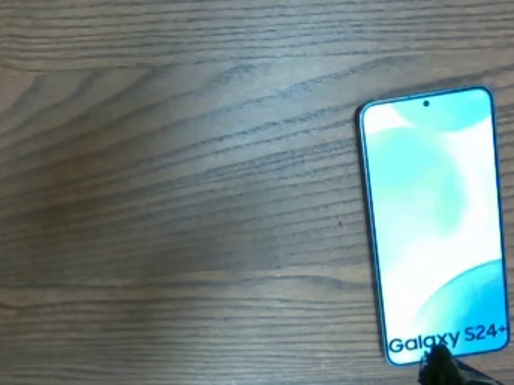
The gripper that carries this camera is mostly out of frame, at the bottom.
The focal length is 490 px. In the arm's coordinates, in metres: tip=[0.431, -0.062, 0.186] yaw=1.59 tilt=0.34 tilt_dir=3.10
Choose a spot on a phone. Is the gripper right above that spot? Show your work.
Phone: pixel (427, 132)
Where the gripper would land: (185, 226)
Offset right in the image ≈ 0.136 m
Offset up in the image ≈ 0.056 m
Image right, in the arm's axes = (cos(yaw), sin(yaw)) = (cos(1.59), sin(1.59)) = (-0.019, 1.000)
Image up, in the arm's axes = (-sin(yaw), cos(yaw)) = (-1.000, -0.019)
Move = offset right × image right + offset up × image up = 0.136 × (-0.019, 1.000) + 0.056 × (-1.000, -0.019) = (-0.059, 0.135) m
Target = tip + move = (0.431, -0.062) + (-0.059, 0.135) = (0.372, 0.073) m
Distance to move = √((-0.059)² + 0.135²) = 0.147 m
Lined up (within 0.02 m)? 0.147 ≥ 0.02, so no
